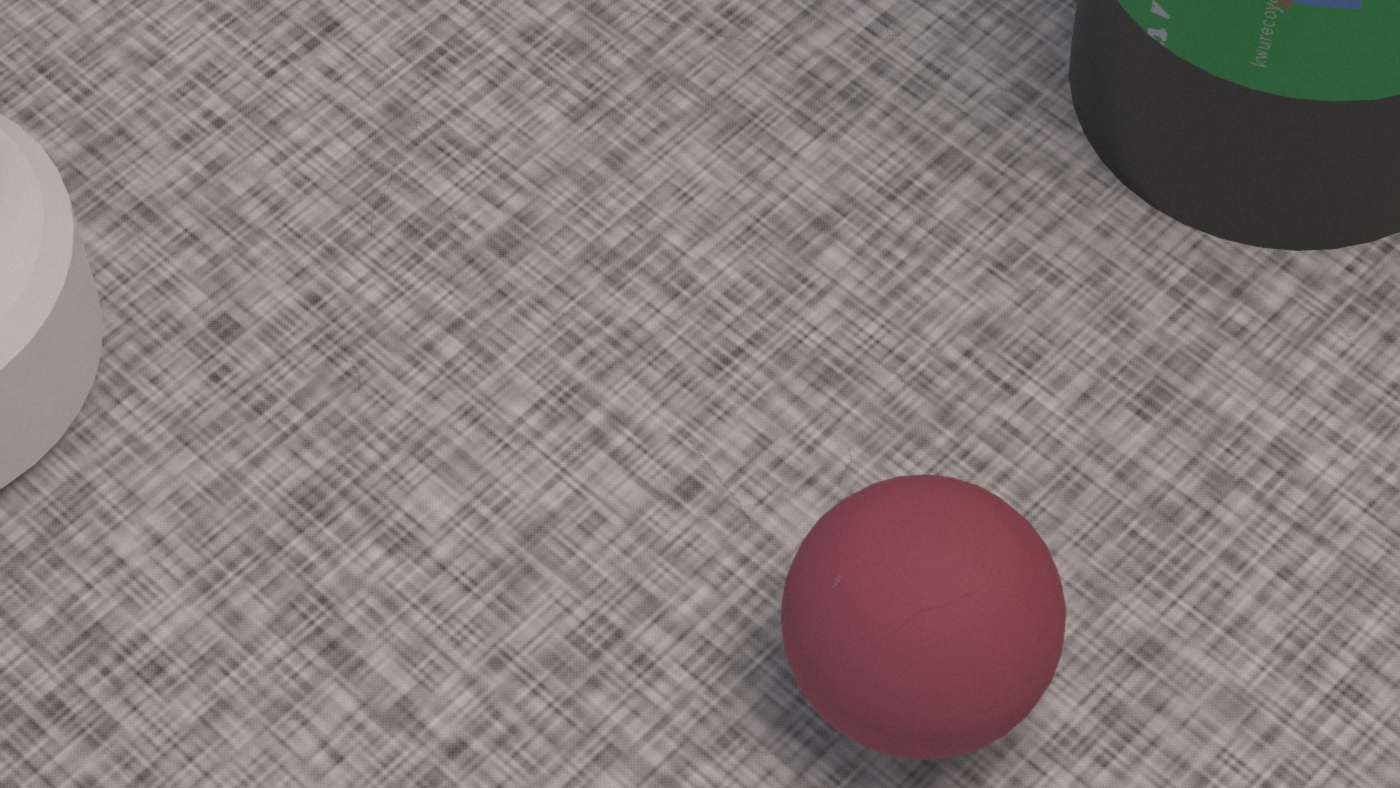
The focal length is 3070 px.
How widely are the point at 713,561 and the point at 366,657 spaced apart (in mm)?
57

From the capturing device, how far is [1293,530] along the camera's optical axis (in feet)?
1.627

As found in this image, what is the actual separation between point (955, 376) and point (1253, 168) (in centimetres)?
6.0

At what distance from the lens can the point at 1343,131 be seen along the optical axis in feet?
1.644

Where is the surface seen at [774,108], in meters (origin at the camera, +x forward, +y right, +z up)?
(0.547, 0.013, 0.051)

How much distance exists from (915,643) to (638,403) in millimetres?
88

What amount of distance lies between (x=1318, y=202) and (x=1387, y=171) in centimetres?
1.2

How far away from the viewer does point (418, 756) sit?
47.5 centimetres

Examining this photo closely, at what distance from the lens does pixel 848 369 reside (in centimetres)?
51.5

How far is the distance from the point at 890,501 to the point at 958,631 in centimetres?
2.3

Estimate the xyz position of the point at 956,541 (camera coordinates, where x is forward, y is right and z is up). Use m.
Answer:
(0.446, 0.037, -0.021)

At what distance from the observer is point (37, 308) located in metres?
0.484

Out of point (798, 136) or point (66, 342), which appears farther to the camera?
point (798, 136)

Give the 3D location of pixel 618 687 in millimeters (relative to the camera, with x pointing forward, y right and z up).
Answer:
(481, -13, -46)

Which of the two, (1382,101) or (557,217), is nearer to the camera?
(1382,101)

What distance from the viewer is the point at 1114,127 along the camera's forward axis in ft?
1.736

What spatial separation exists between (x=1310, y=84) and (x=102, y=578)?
20.9 centimetres

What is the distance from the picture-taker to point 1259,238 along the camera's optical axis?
526mm

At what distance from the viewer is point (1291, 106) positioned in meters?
0.497

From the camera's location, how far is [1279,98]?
49.6 centimetres

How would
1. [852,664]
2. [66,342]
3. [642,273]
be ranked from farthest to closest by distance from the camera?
[642,273] → [66,342] → [852,664]

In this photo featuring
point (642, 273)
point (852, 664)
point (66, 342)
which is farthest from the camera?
point (642, 273)
